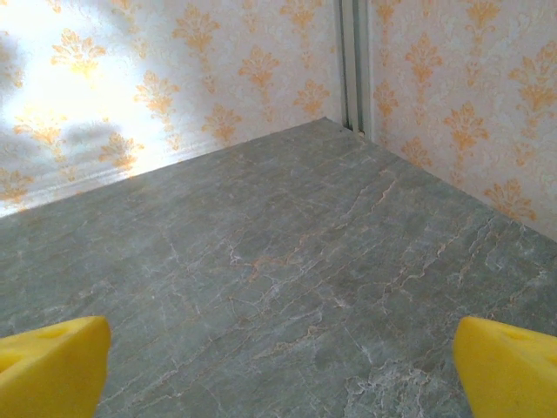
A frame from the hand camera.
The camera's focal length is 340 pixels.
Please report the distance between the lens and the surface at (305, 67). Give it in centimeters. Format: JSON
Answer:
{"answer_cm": 50}
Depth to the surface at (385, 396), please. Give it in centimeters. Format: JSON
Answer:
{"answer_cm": 18}
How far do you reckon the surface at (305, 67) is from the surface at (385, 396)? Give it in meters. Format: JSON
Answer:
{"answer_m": 0.44}
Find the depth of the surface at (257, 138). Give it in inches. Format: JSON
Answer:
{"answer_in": 20}
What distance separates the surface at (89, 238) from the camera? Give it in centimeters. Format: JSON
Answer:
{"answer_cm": 36}
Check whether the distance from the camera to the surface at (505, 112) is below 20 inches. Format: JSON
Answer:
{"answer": true}
